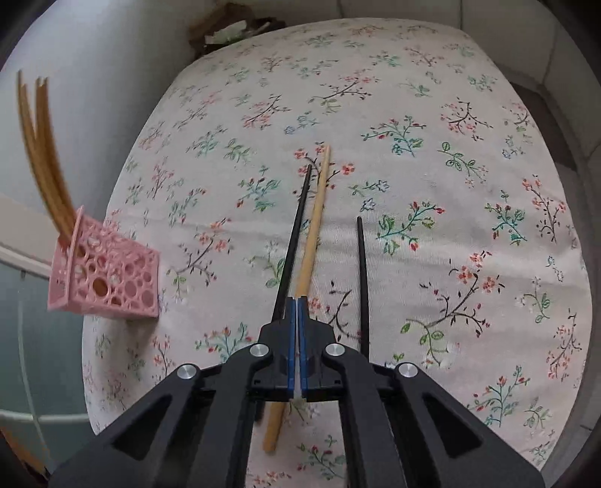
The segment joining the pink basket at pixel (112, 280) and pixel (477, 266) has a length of 268 millimetres.
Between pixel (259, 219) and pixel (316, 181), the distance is 52 millimetres.
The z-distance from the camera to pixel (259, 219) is 176 millimetres.
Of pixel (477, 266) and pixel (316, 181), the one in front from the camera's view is pixel (477, 266).
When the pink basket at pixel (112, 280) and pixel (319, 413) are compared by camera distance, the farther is the pink basket at pixel (112, 280).
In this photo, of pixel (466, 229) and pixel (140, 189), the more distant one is pixel (140, 189).
